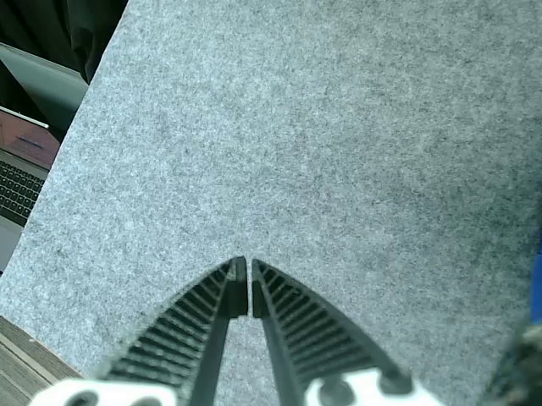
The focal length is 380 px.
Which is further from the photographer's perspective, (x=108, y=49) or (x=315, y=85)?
(x=108, y=49)

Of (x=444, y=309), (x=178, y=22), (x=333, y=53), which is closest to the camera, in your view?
(x=444, y=309)

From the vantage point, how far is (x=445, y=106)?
280 mm

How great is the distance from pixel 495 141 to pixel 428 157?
45 mm

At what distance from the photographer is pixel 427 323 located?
0.873 ft

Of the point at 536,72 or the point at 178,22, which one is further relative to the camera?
the point at 178,22

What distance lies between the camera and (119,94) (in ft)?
1.210

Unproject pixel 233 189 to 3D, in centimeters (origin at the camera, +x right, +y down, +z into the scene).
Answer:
(-3.0, -1.2, 32.2)

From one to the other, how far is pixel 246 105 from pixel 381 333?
211 mm

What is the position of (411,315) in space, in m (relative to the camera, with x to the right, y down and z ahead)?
(0.100, 0.078, 0.270)

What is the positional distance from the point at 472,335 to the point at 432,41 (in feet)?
0.698

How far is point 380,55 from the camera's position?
0.980 feet

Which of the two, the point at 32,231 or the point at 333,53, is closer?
the point at 333,53

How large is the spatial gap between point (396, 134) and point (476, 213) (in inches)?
3.11

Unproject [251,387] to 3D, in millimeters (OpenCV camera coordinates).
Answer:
(-13, 142, 296)

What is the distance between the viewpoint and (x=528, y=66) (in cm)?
26.7

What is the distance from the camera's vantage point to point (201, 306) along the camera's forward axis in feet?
0.355

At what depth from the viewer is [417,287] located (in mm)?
271

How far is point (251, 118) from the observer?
1.065 ft

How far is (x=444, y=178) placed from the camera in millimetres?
274

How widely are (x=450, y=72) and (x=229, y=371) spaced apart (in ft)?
0.928

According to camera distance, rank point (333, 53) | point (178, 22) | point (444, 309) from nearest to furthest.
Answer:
point (444, 309) < point (333, 53) < point (178, 22)

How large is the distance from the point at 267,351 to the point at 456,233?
0.164m
